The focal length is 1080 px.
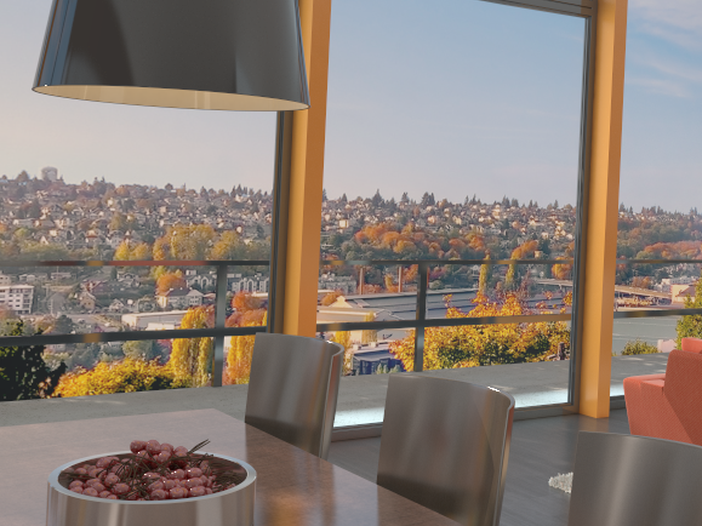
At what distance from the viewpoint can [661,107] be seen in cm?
732

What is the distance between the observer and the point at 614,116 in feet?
22.4

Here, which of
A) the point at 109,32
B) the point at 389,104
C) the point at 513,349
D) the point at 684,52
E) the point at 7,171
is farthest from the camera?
the point at 684,52

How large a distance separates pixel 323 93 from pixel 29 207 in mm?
1586

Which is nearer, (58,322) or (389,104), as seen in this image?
(58,322)

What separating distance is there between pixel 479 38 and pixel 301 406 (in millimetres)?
3737

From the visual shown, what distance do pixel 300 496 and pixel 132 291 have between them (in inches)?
123

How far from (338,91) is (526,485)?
2.35 m

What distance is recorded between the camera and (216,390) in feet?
18.9

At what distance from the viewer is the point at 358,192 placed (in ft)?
20.1

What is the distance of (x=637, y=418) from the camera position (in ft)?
15.6

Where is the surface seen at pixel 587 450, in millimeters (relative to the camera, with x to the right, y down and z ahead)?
(474, 375, 2153)

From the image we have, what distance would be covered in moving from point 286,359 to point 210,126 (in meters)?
2.52

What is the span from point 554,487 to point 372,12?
2.78 m

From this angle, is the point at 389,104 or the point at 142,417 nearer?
the point at 142,417

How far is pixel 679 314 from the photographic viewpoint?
7.58m

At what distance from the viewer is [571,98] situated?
6887mm

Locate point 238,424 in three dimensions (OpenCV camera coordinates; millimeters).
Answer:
(-331, 478, 3279)

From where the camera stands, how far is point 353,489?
8.63 ft

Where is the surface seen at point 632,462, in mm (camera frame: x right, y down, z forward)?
(558, 396, 2127)

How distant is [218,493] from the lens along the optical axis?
7.32ft

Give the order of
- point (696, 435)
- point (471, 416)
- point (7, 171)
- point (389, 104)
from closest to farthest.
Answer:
1. point (471, 416)
2. point (696, 435)
3. point (7, 171)
4. point (389, 104)

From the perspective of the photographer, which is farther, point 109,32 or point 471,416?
point 471,416
